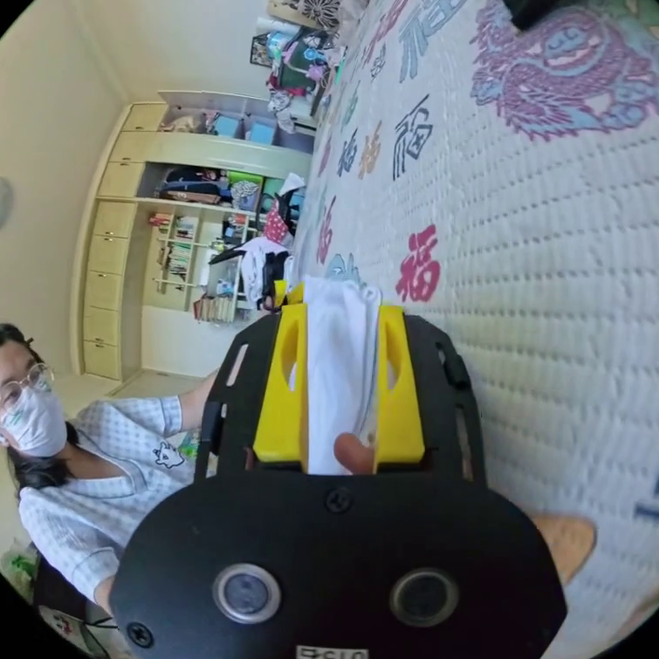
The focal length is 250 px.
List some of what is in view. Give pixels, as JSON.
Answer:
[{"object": "person", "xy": [71, 470]}]

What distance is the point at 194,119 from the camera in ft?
6.184

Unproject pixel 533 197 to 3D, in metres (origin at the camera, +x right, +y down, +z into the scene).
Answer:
(0.074, -0.046, 0.061)

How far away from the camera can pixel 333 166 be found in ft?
1.248

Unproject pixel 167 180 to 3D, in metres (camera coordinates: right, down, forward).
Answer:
(-1.830, -1.610, 2.064)

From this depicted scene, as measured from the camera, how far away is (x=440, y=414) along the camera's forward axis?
0.069 metres

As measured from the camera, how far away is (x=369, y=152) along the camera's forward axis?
225mm

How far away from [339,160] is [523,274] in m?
0.387

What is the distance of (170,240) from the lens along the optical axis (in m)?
2.415

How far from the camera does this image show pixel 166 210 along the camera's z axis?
87.64 inches

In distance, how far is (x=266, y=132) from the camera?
2.112m

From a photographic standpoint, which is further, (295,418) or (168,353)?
(168,353)

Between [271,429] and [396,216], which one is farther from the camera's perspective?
[396,216]

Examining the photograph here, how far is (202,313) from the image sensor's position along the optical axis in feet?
7.642

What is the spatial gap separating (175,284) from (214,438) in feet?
10.411

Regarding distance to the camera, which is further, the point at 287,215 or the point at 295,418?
the point at 287,215

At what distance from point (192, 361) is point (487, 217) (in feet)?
10.863

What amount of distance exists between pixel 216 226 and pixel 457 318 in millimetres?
3091
